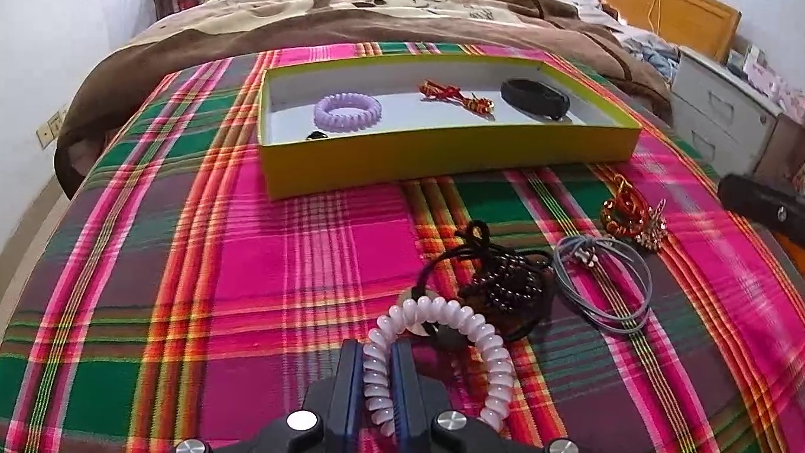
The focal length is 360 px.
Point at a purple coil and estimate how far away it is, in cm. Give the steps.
Pixel: (347, 110)
Opposite edges: (313, 113), (382, 113)
Size in pixels = 382 - 313 = 69 px
Real size: about 5.1 cm
Depth = focal length * real size / size in pixels = 360 * 5.1 / 69 = 26.6 cm
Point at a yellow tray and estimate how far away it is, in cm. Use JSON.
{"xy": [443, 162], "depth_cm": 20.2}
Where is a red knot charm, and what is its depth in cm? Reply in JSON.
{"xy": [458, 96], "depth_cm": 28.3}
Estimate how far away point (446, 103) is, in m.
0.282
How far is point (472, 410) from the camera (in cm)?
11.6
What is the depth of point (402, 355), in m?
0.107
